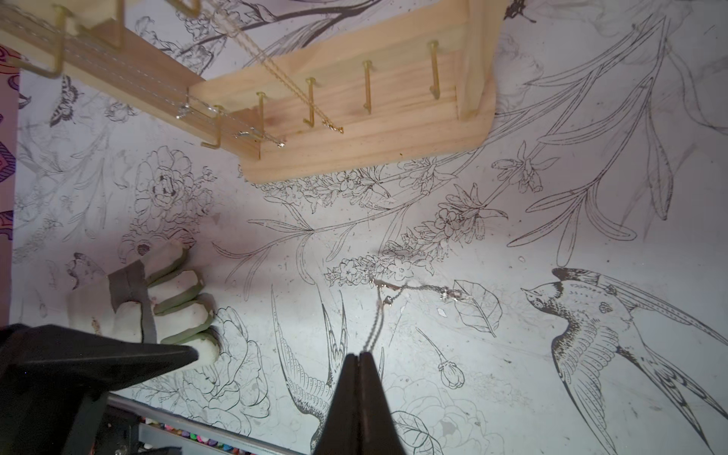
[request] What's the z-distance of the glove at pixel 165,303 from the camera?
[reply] The camera is 31.3 centimeters from the glove at pixel 165,303.
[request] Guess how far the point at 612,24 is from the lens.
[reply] It's 19.3 centimeters away.
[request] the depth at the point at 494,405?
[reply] About 20.9 centimeters.
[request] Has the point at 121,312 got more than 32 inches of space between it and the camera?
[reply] no
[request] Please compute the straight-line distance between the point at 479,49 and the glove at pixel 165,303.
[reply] ~39.2 centimeters
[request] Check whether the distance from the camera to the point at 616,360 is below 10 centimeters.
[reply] no
